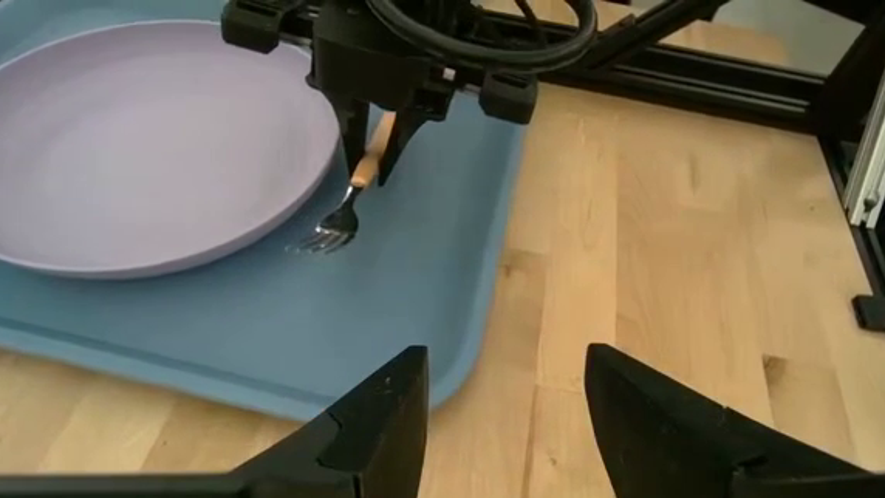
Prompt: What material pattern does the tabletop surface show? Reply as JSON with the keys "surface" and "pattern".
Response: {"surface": "tabletop", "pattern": "wood grain in joined strips"}

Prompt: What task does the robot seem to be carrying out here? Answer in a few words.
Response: Setting a place with a fork

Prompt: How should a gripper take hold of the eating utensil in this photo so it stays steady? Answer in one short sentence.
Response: Grip it firmly by its handle, keeping clear of the metal end.

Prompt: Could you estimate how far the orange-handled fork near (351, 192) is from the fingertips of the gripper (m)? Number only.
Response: 0.244

